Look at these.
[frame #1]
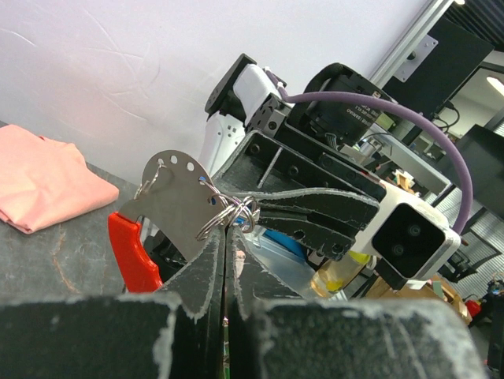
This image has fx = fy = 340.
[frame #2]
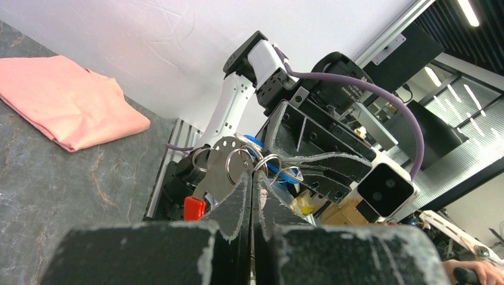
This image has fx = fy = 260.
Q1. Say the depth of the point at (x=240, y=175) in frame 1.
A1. I'd estimate 19.9 centimetres.

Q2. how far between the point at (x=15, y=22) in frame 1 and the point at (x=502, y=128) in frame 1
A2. That's roughly 503.7 centimetres.

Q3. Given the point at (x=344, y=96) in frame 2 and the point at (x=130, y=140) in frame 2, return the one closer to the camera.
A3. It's the point at (x=344, y=96) in frame 2.

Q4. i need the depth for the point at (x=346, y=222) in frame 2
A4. Estimated at 277.8 centimetres.

